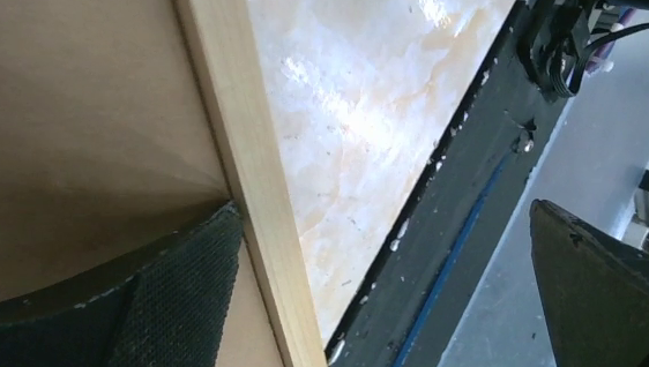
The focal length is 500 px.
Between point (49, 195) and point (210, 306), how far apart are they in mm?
45

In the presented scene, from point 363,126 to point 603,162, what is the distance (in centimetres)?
37.9

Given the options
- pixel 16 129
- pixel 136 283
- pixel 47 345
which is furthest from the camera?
pixel 16 129

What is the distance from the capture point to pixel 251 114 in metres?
0.15

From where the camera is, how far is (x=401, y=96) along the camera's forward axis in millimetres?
211

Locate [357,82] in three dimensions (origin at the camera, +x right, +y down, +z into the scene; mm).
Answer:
(13, -39, 189)

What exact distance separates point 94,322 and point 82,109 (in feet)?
0.20

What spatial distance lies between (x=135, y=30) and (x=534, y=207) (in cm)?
11.5

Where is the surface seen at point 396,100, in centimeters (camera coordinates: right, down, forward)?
(3.1, -3.5, 20.9)

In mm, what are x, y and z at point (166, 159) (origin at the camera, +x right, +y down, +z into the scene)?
(-42, -7, 141)

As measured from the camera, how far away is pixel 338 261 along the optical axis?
0.723 feet

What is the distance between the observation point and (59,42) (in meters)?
0.11

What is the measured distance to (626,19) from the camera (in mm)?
321

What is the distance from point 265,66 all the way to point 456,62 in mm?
114

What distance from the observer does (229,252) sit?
14.1cm

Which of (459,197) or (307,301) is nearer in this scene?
(307,301)

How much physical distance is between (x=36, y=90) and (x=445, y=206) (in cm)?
20.4

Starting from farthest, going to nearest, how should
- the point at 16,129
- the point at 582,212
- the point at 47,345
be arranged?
the point at 582,212, the point at 16,129, the point at 47,345

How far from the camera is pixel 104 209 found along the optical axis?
0.442 ft

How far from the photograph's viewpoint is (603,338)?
0.308 feet

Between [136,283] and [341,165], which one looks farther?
[341,165]

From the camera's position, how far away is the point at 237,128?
0.485ft

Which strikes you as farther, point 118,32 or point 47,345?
point 118,32
